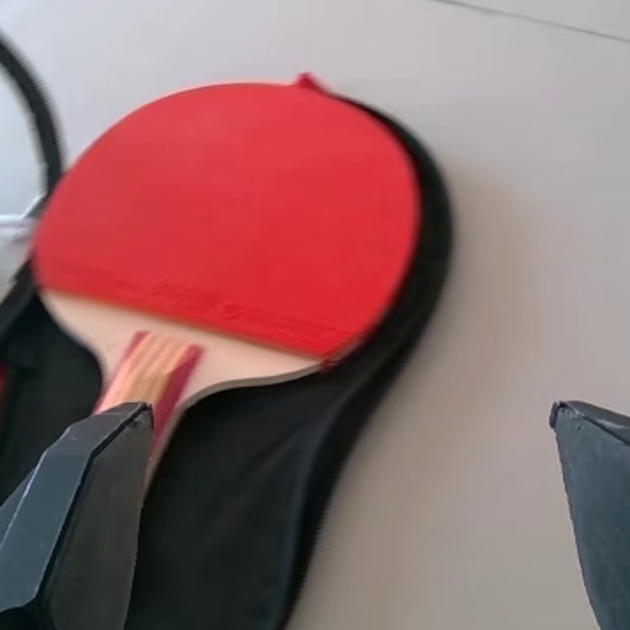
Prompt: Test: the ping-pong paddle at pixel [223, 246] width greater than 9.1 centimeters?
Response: yes

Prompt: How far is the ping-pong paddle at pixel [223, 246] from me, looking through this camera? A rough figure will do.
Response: Estimated at 11 inches.

